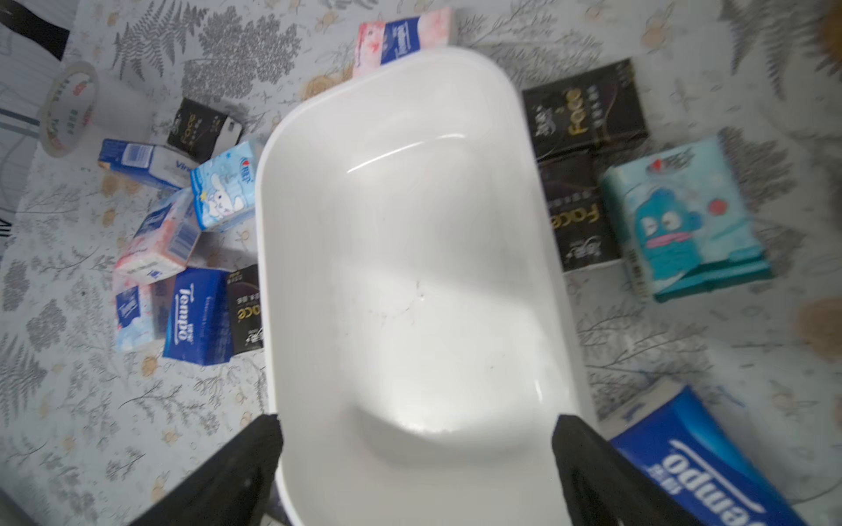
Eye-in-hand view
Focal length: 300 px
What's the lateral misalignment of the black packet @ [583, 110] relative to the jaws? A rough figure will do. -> 4 inches right
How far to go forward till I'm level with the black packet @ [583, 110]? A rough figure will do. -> 5 inches
